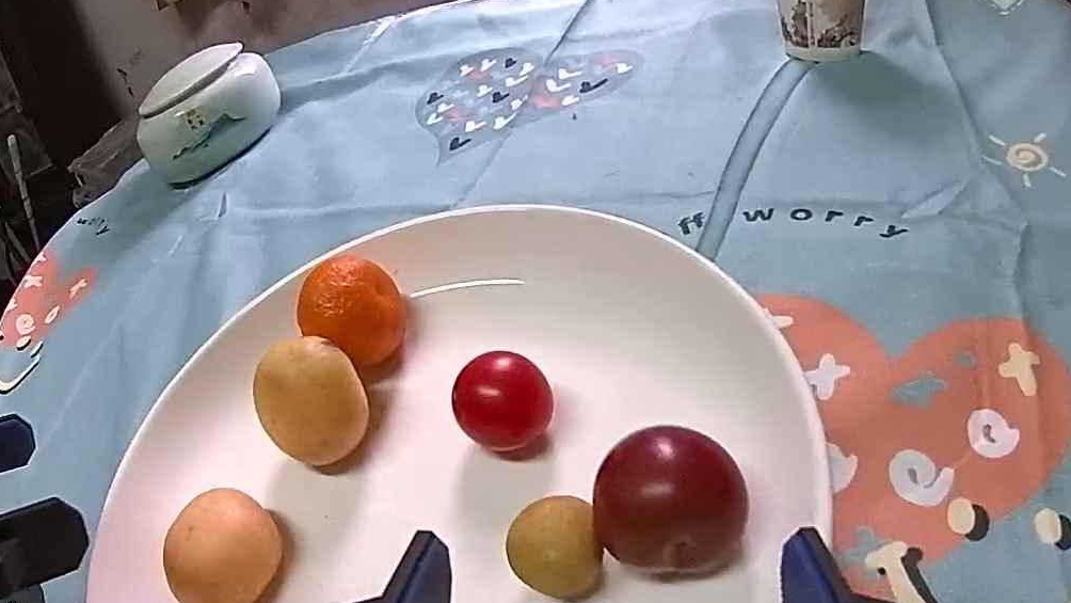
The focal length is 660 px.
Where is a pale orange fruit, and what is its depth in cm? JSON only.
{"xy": [221, 555], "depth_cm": 17.4}
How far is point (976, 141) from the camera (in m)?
0.28
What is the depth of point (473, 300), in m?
0.26
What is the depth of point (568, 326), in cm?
24.2
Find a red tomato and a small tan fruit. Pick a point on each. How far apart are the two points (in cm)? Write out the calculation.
Red tomato: at (501, 400), depth: about 20.0 cm
Small tan fruit: at (555, 546), depth: about 16.5 cm
Difference across the image: about 4.2 cm
Depth difference = 20.0 - 16.5 = 3.5 cm
Distance = sqrt(difference across the image^2 + depth difference^2) = sqrt(4.2^2 + 3.5^2) = 5.5 cm
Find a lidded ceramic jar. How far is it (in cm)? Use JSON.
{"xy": [208, 112], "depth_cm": 42.1}
